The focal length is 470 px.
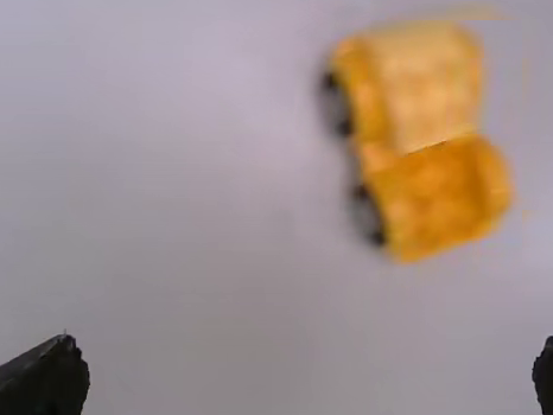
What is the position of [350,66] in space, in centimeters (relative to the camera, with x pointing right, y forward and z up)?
(2.8, 17.5, 5.4)

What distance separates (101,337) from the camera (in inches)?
7.93

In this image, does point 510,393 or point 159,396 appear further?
point 510,393

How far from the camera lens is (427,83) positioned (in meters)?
0.162

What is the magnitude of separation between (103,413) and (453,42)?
0.209 m

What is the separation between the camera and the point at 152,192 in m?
0.194

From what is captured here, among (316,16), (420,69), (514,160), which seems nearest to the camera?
(420,69)

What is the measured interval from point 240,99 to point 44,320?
0.122 m

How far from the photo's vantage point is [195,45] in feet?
0.613

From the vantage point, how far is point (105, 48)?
183 mm

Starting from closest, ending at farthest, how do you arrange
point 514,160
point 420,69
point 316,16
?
point 420,69
point 316,16
point 514,160

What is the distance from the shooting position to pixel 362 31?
0.193 m

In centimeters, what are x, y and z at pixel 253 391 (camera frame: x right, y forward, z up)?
(-1.0, 21.3, -8.4)

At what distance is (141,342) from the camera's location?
8.02 inches

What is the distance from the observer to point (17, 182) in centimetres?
18.8

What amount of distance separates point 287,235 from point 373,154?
0.051m

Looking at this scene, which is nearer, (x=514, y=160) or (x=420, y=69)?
(x=420, y=69)

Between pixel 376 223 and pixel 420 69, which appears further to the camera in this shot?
pixel 376 223

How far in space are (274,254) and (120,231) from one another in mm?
65

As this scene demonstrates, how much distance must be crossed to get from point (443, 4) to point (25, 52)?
0.172 m

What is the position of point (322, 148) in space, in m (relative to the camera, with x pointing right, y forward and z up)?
(0.020, 0.199, 0.025)

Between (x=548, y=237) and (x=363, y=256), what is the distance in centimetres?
9.5

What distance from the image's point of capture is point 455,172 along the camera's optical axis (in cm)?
18.5
